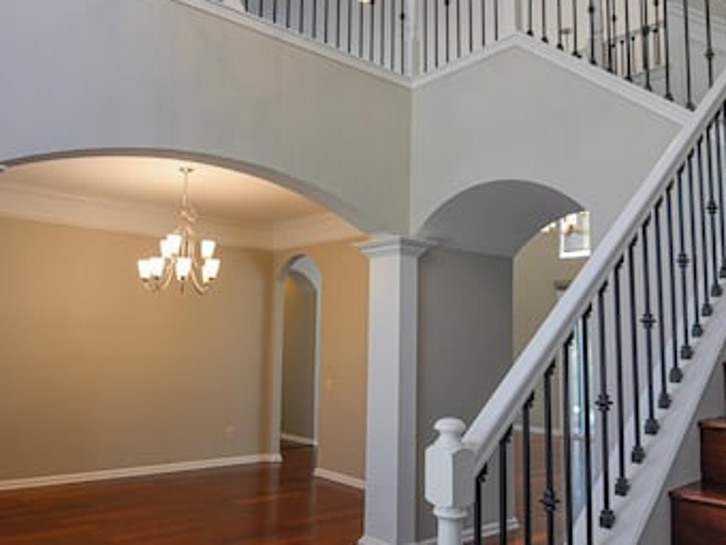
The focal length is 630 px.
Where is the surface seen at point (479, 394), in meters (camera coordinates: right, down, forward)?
(0.86, 0.92, 4.84)

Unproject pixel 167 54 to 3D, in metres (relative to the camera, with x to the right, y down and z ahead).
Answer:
(-1.02, -1.13, 3.23)

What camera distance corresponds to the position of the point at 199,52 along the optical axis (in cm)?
335

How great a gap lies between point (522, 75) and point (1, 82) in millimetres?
2788

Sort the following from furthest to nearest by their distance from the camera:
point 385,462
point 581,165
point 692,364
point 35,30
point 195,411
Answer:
point 195,411 > point 385,462 > point 581,165 > point 35,30 > point 692,364

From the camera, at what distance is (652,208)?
7.26 feet

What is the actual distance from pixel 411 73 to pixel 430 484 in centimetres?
352

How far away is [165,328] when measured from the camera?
6685 millimetres

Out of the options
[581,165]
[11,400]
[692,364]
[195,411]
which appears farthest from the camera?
[195,411]

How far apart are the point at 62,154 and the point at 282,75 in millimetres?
1387

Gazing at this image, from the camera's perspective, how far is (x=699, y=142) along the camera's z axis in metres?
2.62

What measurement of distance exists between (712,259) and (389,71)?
2451mm

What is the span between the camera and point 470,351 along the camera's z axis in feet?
15.8

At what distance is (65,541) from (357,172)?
319 cm

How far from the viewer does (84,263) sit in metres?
6.16

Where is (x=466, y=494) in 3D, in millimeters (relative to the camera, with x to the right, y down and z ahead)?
(231, 505, 1457)

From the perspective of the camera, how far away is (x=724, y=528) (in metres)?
1.83

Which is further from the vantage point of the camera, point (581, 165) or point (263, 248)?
point (263, 248)

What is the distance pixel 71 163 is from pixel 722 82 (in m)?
4.51

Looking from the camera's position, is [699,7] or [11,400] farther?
[11,400]

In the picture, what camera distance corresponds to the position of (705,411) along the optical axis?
7.15 feet

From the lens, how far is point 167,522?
4.72 meters
